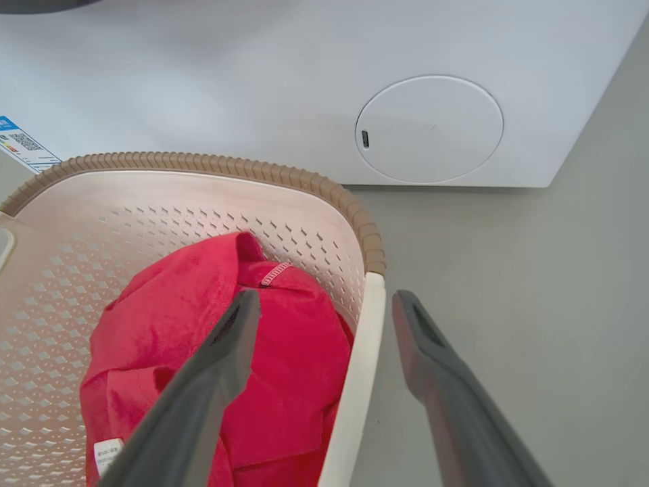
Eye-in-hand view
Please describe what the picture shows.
A gripper reaches over the rim of a perforated basket holding red fabric, next to a white appliance on a grey floor.
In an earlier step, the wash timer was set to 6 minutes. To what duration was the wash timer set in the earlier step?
6 minutes
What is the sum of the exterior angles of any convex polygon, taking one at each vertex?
The exterior angles of any convex polygon sum to 360 degrees.
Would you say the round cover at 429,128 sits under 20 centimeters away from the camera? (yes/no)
No.
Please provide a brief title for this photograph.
Laundry Basket Beside a White Appliance
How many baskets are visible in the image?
One basket
